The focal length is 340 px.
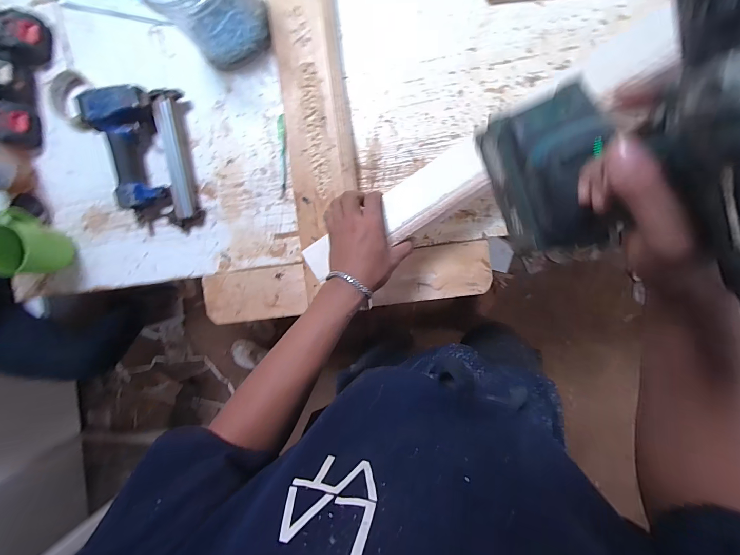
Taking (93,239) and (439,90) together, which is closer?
(439,90)

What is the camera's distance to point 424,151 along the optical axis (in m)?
0.55

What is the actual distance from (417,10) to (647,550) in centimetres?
70.0

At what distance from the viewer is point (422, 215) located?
47.6cm

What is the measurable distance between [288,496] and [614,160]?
290mm

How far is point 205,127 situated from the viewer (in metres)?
0.60

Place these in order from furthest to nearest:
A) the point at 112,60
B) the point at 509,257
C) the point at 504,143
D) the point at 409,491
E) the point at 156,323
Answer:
the point at 156,323 > the point at 509,257 > the point at 112,60 > the point at 504,143 > the point at 409,491

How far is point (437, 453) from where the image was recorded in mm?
320

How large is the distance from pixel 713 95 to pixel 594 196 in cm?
10.7

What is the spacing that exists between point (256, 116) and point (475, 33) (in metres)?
0.38

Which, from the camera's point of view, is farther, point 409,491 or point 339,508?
point 409,491

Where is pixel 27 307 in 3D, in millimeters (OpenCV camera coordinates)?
(-988, 87, 993)

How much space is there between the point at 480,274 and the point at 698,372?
323mm

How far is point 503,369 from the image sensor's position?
0.57 meters

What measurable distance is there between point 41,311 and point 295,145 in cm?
105.7

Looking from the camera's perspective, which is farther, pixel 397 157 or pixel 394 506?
pixel 397 157

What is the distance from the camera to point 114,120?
0.57 meters

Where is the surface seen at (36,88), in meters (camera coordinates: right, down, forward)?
(-0.602, -0.342, 0.621)

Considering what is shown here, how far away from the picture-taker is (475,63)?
20.98 inches

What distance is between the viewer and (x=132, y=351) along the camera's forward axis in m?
1.57

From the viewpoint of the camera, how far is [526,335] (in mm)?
1365

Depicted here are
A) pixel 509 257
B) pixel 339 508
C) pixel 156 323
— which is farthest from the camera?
pixel 156 323

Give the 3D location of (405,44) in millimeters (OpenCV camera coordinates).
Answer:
(57, -374, 553)
